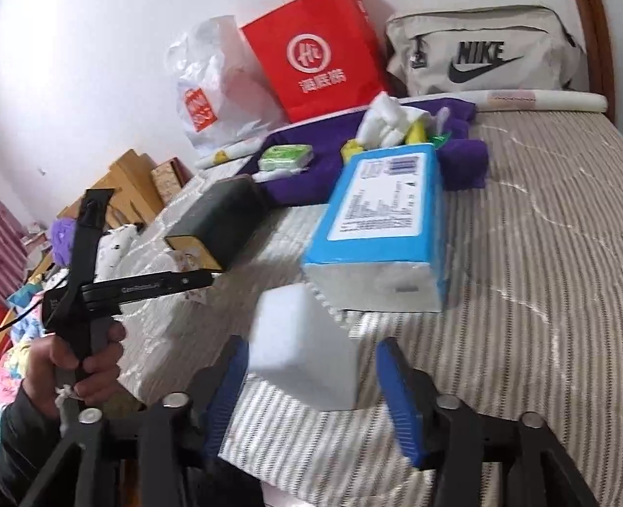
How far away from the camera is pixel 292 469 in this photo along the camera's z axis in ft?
0.523

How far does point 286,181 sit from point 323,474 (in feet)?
1.043

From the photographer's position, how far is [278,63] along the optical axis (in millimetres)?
528

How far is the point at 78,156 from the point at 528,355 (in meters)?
1.800

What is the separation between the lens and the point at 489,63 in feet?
1.150

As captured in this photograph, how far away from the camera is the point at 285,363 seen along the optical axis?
5.13 inches

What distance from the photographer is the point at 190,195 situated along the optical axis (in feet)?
2.046

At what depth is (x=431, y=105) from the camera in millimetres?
393

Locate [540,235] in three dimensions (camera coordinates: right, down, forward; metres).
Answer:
(0.197, -0.018, 0.203)

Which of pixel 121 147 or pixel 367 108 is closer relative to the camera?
pixel 367 108

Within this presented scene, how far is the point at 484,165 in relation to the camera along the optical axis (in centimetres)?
25.4

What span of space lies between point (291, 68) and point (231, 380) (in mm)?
606

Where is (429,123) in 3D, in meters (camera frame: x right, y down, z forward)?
(0.148, -0.165, 0.333)

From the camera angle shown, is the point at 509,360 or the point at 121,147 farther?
the point at 121,147

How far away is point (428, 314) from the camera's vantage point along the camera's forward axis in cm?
20.4

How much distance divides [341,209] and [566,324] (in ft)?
0.630

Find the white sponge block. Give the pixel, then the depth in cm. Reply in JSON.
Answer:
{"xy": [300, 349], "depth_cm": 13.4}
